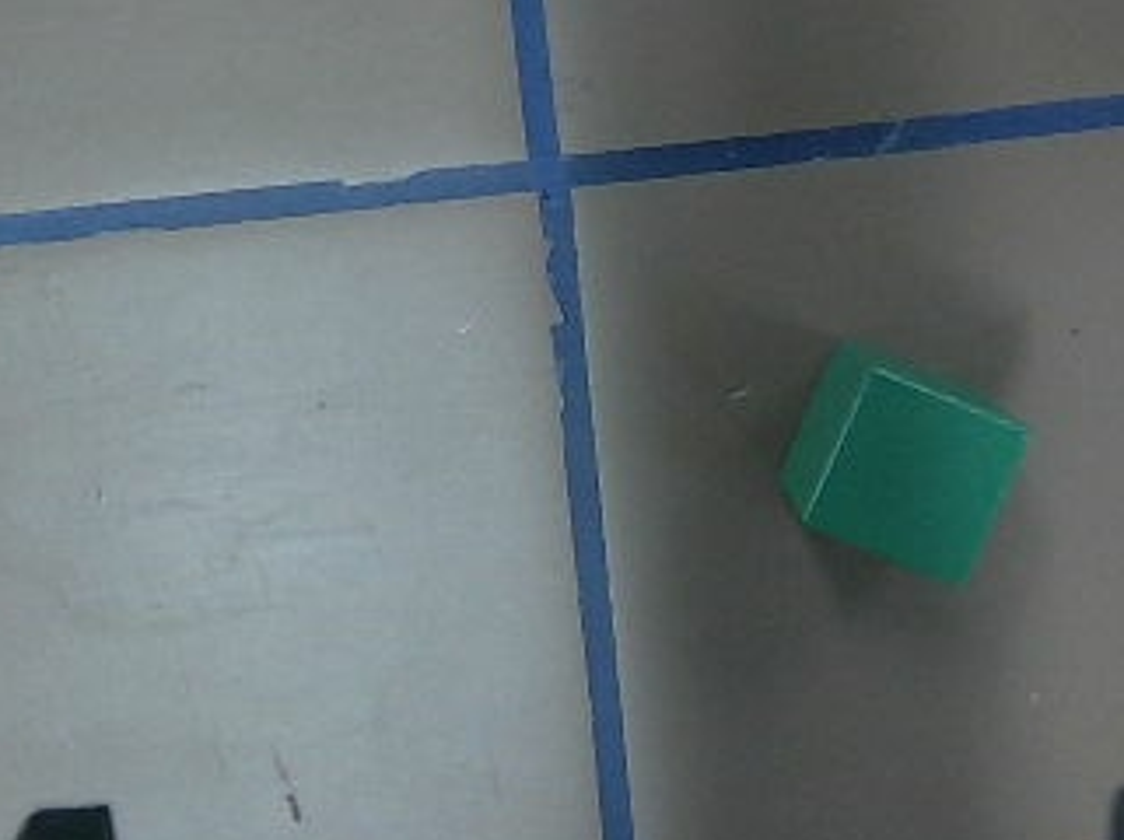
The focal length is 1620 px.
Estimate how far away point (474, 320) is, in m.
0.50
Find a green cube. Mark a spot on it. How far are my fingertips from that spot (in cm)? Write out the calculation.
Where the fingertips would meet: at (600, 833), depth ≈ 16.0 cm
Green cube: at (905, 463), depth ≈ 44.9 cm
Forward = object depth - fingertip depth = 44.9 - 16.0 = 28.9 cm
Right of the fingertips ≈ 10.7 cm
Down from the fingertips ≈ 0.1 cm
Total distance = sqrt(forward^2 + right^2 + down^2) = sqrt(28.9^2 + 10.7^2 + 0.1^2) = 30.8 cm
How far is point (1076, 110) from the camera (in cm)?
48.7
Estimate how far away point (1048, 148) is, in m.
0.49
